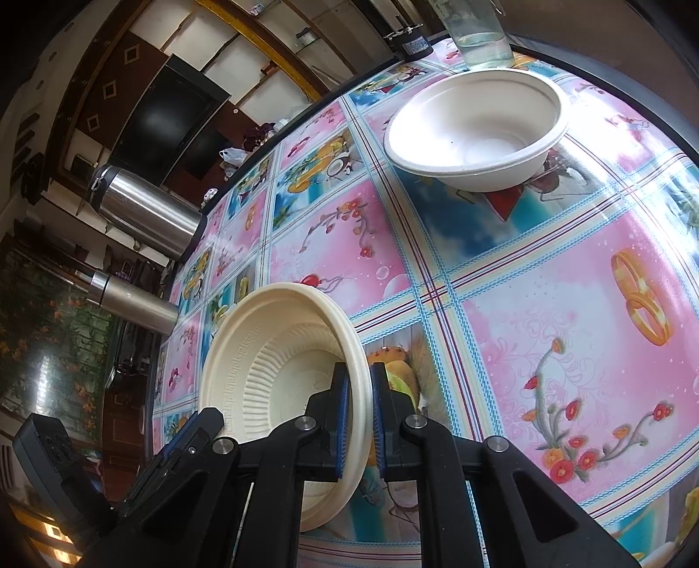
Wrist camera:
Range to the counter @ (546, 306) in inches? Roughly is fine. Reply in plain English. The image puts the counter @ (546, 306) at a depth of 4 inches.
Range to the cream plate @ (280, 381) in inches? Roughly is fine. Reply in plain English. The image puts the cream plate @ (280, 381) at a depth of 7 inches.
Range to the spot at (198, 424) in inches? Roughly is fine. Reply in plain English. The image puts the spot at (198, 424) at a depth of 6 inches.
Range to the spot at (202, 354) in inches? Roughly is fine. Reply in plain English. The image puts the spot at (202, 354) at a depth of 11 inches.
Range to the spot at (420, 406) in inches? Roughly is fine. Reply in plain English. The image puts the spot at (420, 406) at a depth of 5 inches.
